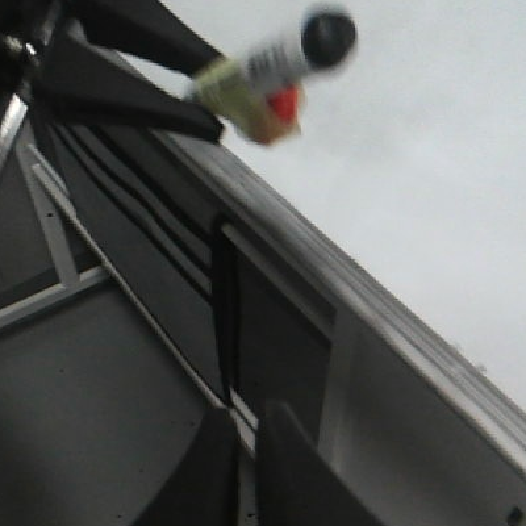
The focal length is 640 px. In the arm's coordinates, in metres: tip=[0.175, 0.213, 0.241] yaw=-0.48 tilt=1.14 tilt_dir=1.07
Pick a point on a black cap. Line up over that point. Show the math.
Black cap: at (330, 29)
Spot straight below the gripper: (253, 454)
Error right in the image ≈ 0.026 m
Error up in the image ≈ 0.122 m
Image right, in the arm's axes = (cos(yaw), sin(yaw)) = (cos(-0.48), sin(-0.48)) = (0.887, -0.462)
Image up, in the arm's axes = (-sin(yaw), cos(yaw)) = (0.462, 0.887)
Move = error right · image right + error up · image up = 0.026 · (0.887, -0.462) + 0.122 · (0.462, 0.887) = (0.079, 0.096) m
Target = tip + move = (0.175, 0.213) + (0.079, 0.096) = (0.254, 0.309) m
Length of the move = √(0.079² + 0.096²) = 0.124 m
Lined up before the move (within 0.02 m)? 0.124 ≥ 0.02, so no
